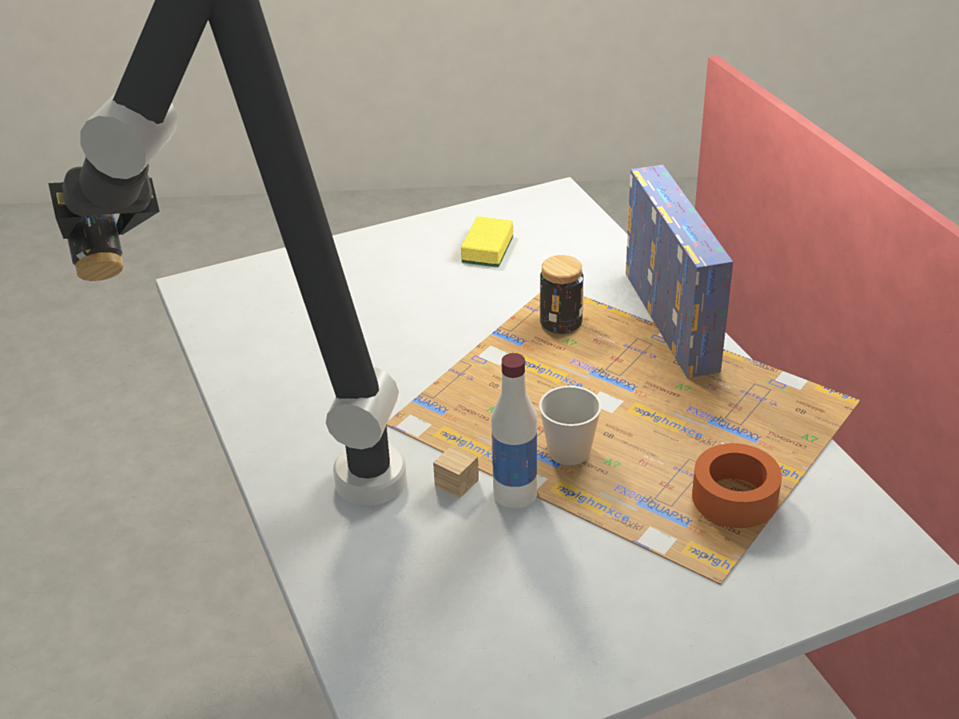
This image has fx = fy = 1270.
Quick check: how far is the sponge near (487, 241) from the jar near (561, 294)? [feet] 0.9 ft
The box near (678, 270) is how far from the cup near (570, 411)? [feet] 0.9 ft
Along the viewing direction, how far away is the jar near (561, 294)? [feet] 6.5 ft
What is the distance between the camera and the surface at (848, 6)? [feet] 12.9 ft
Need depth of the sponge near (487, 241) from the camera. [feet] 7.2 ft
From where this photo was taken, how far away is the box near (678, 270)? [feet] 6.2 ft
